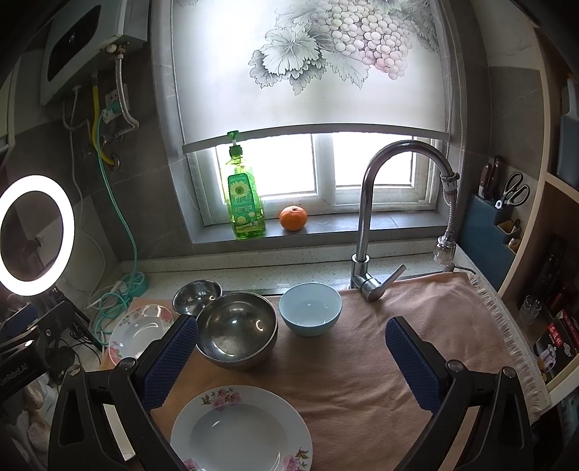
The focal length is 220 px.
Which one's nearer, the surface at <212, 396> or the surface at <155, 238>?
surface at <212, 396>
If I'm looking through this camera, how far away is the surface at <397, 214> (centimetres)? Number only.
64.8
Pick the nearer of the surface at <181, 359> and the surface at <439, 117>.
surface at <181, 359>
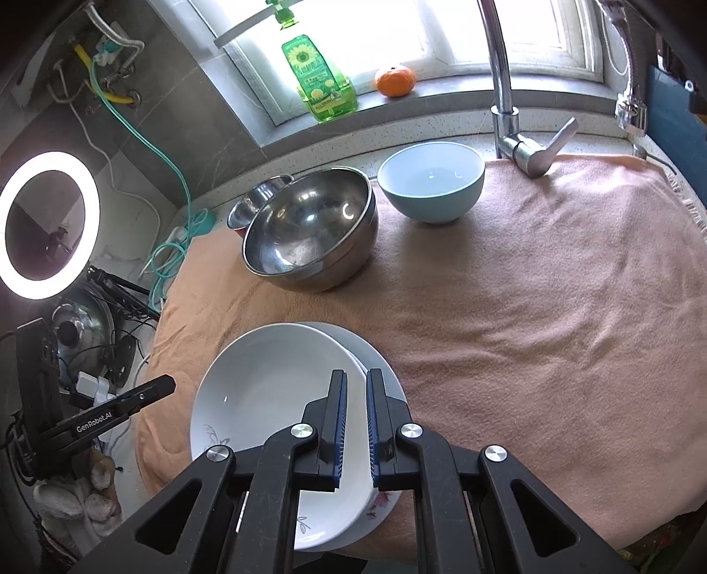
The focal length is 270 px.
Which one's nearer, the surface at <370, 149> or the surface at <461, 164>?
surface at <461, 164>
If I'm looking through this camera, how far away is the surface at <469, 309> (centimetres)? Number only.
22.0
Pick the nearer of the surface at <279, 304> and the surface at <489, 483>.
surface at <489, 483>
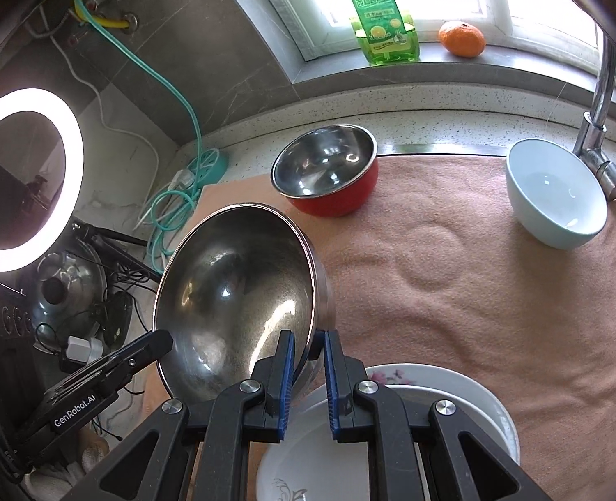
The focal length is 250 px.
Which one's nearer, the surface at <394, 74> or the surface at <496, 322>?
surface at <496, 322>
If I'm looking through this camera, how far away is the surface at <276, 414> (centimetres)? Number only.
6.5
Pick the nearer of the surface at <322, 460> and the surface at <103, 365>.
surface at <103, 365>
